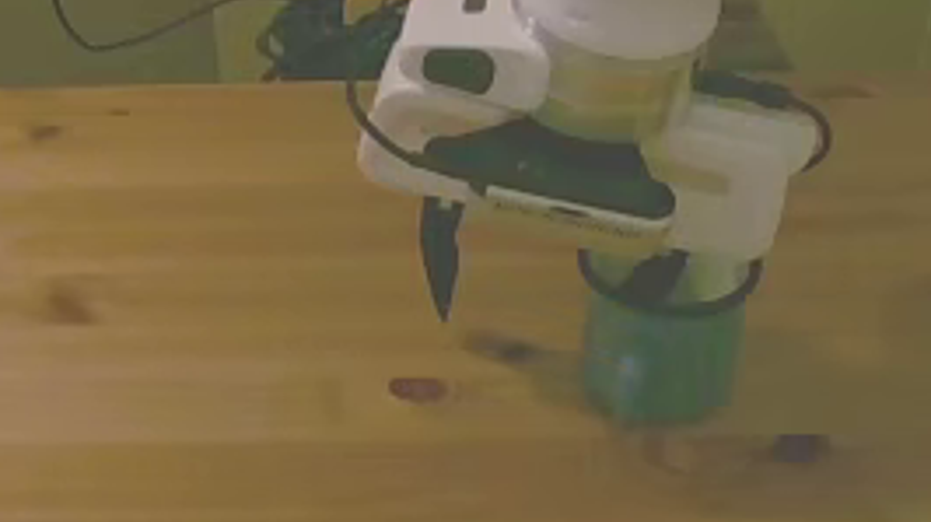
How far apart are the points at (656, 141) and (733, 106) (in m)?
0.037
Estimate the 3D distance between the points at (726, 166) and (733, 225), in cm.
3.6
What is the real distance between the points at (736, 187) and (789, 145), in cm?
2.9
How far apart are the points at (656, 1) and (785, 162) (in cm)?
11.5
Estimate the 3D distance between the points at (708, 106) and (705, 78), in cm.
1.5
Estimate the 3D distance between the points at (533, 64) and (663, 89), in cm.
5.4
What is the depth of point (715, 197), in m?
0.620
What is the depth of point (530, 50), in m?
0.567
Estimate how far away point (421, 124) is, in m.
0.632
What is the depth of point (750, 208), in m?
0.619
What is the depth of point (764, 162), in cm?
60.0
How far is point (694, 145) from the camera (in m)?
0.602
